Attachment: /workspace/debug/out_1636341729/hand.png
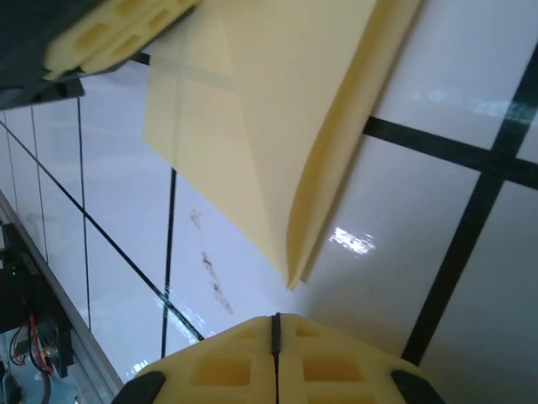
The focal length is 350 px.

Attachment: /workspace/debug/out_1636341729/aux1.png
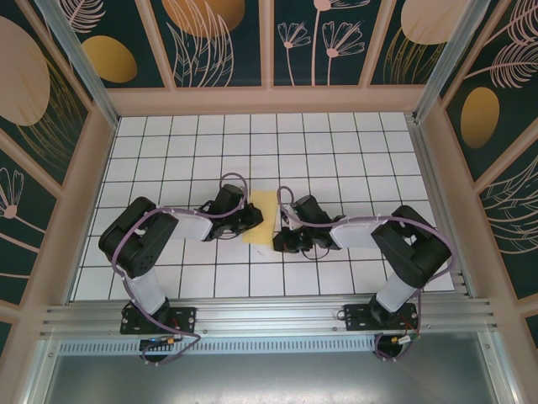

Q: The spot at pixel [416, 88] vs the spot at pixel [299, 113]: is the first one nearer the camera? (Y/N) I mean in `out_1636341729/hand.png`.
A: Y
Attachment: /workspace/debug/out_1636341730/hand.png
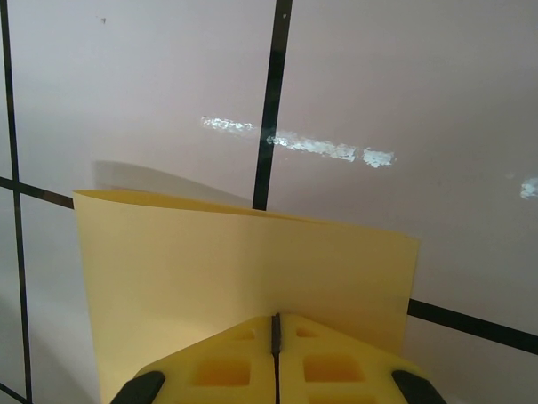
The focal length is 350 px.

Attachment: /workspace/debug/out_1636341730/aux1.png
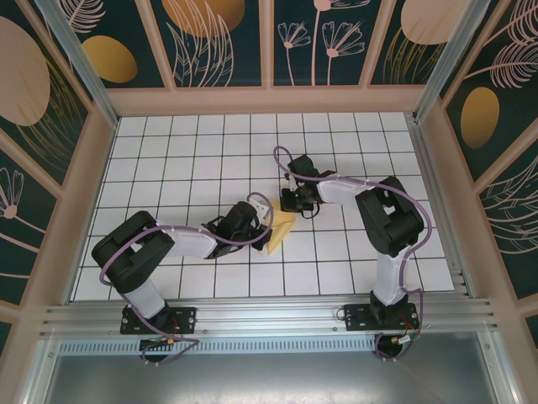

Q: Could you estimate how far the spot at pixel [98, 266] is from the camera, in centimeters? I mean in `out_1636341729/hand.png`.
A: about 22.0 centimetres
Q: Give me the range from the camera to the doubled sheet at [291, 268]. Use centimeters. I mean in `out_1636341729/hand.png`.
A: about 9.5 centimetres
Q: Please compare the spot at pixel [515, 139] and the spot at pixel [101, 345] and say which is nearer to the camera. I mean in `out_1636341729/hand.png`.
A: the spot at pixel [515, 139]
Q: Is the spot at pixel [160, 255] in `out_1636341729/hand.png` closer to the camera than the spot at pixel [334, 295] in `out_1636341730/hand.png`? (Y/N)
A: N
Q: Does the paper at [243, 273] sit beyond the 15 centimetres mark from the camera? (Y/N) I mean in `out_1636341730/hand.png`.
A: N
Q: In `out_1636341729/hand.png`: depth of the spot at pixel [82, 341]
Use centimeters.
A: about 27.8 centimetres
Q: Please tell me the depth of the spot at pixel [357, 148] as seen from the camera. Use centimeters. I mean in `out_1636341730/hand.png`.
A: about 7.7 centimetres
